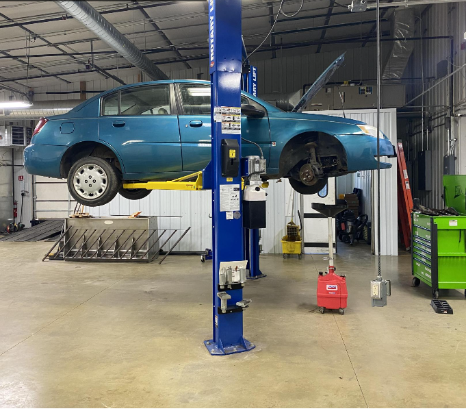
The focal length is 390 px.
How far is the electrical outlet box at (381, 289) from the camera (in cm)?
297.1
